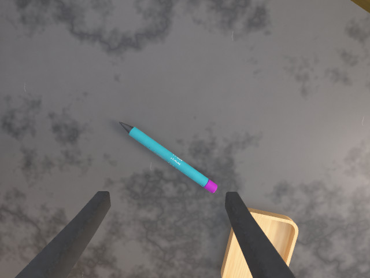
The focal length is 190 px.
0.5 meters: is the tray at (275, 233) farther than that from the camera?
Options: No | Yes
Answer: No
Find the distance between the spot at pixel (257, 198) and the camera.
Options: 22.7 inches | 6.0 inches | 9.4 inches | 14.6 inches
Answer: 9.4 inches
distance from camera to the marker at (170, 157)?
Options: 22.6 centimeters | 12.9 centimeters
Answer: 22.6 centimeters
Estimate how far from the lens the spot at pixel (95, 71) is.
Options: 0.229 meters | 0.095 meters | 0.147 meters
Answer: 0.229 meters
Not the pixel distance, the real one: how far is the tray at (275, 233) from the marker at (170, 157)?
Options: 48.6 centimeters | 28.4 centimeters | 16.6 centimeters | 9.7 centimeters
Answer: 16.6 centimeters
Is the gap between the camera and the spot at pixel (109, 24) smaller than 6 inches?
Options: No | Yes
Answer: No
